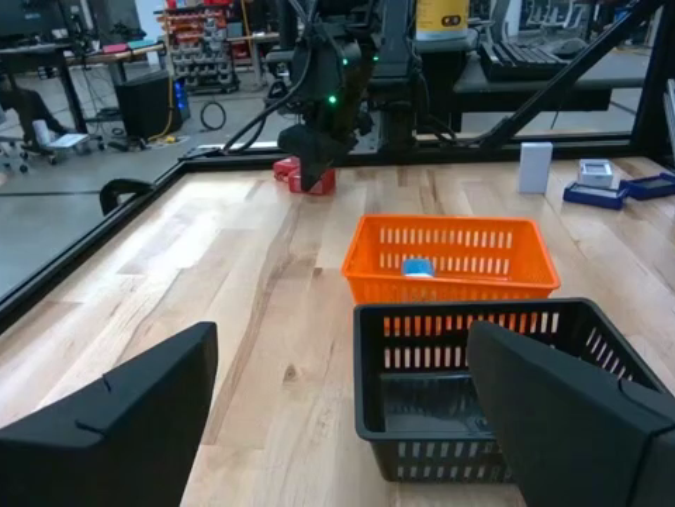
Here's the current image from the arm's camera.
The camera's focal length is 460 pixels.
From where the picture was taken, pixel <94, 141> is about 3.80 m away.
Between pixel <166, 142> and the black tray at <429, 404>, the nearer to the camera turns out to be the black tray at <429, 404>.
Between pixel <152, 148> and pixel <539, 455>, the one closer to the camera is pixel <539, 455>.
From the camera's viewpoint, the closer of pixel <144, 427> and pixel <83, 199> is pixel <144, 427>.
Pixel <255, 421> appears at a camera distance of 0.30 m.
